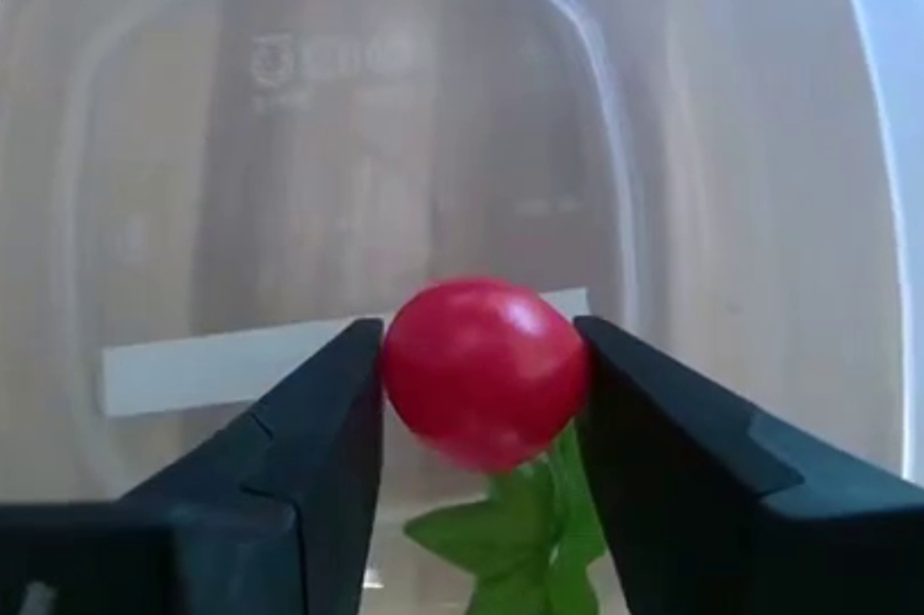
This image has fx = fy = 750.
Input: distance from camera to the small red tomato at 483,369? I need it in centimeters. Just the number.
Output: 8.8
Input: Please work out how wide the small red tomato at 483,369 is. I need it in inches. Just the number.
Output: 1.0
